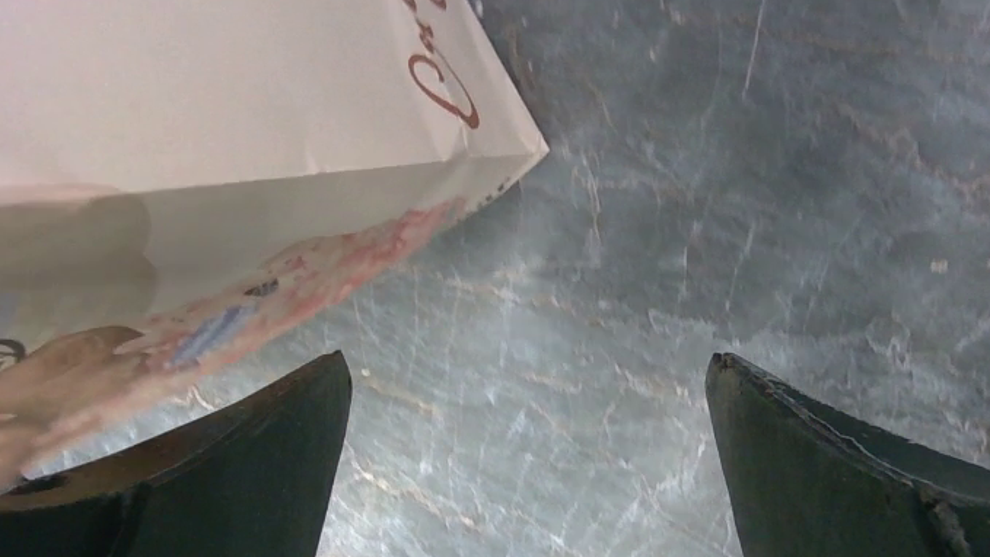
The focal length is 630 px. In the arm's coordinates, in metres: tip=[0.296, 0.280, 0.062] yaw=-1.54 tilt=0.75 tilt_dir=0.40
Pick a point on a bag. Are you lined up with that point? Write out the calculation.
Bag: pixel (220, 117)
Going straight down, the gripper lands at: (583, 315)
Error right in the image ≈ -0.022 m
Error up in the image ≈ 0.053 m
Image right, in the arm's axes = (cos(yaw), sin(yaw)) = (cos(-1.54), sin(-1.54)) = (0.031, -1.000)
Image up, in the arm's axes = (-sin(yaw), cos(yaw)) = (1.000, 0.031)
Move = error right × image right + error up × image up = -0.022 × (0.031, -1.000) + 0.053 × (1.000, 0.031) = (0.052, 0.024) m
Target = tip + move = (0.296, 0.280) + (0.052, 0.024) = (0.348, 0.304) m
Length of the move = √(0.052² + 0.024²) = 0.057 m
Lined up (within 0.02 m)? 0.057 ≥ 0.02, so no
